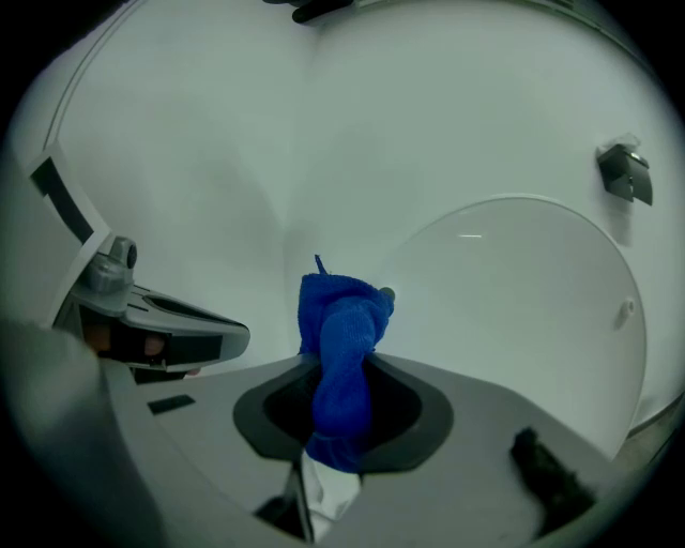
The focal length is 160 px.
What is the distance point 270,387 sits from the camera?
5.6 centimetres

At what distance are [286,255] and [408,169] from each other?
18.81 inches

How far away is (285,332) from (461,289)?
601mm

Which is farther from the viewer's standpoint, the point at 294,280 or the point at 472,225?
the point at 294,280

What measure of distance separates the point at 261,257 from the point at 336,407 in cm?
51.5

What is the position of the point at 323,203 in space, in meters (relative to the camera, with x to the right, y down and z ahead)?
(-0.068, -0.219, 0.484)

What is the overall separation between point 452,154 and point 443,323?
0.42 meters

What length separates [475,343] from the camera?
0.31 metres

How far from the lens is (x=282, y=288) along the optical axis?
572 mm

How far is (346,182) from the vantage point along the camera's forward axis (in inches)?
17.53

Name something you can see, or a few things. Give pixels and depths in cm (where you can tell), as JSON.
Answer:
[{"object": "blue cloth", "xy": [340, 311], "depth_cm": 10.1}, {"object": "lid", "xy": [524, 301]}]

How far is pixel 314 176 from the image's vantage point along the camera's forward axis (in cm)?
49.7

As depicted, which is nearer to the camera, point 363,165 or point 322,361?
point 322,361

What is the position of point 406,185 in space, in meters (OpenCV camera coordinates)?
(0.155, -0.224, 0.370)

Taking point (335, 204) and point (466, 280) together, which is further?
point (335, 204)

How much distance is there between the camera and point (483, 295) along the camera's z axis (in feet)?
0.98

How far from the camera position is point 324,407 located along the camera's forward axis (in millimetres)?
74

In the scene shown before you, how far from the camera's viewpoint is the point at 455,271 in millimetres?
329
